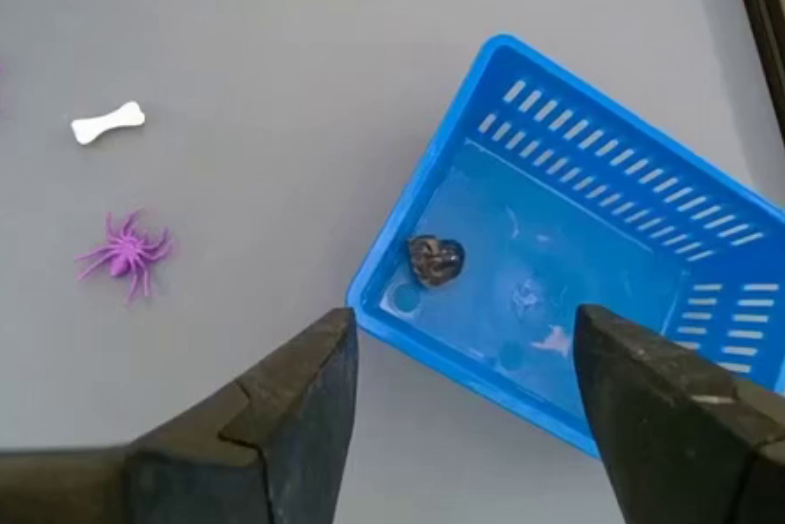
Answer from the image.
The side of the gripper that the blue basket @ (x=595, y=219) is on is the right.
The forward distance from the fingertips along the tool axis to the blue basket @ (x=595, y=219) is 150 millimeters.
